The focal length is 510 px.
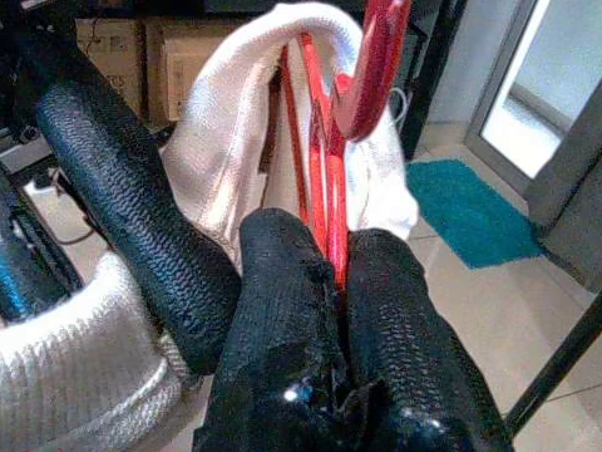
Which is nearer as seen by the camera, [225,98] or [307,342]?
[307,342]

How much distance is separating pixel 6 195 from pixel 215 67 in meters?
0.06

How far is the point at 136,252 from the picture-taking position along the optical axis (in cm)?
9.8

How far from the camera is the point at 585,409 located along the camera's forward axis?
1037 mm

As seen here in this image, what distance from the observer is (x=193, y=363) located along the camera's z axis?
0.300 ft

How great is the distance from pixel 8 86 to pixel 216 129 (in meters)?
0.06

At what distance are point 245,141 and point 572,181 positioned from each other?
1192 millimetres

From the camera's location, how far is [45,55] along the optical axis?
12.3cm

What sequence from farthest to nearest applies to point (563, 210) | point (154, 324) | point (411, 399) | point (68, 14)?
point (563, 210)
point (68, 14)
point (154, 324)
point (411, 399)

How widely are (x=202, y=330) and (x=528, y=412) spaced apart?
700 mm

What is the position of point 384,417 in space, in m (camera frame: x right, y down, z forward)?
(0.009, 0.021, 0.058)

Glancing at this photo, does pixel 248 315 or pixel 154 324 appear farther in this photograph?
pixel 154 324

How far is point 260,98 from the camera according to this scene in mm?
140

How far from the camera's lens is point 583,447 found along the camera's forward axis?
1002 millimetres

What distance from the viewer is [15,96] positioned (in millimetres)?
130

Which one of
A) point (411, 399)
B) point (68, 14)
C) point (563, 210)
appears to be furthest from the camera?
point (563, 210)

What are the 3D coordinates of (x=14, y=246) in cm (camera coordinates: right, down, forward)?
(-6.2, 0.4, 10.7)

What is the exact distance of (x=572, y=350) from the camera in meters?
0.59

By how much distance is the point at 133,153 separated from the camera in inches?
4.44

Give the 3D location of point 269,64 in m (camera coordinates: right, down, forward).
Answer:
(-0.009, -0.045, 0.138)

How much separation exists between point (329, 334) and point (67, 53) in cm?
10.6

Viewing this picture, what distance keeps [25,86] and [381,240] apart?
102mm

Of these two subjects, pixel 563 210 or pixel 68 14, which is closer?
pixel 68 14
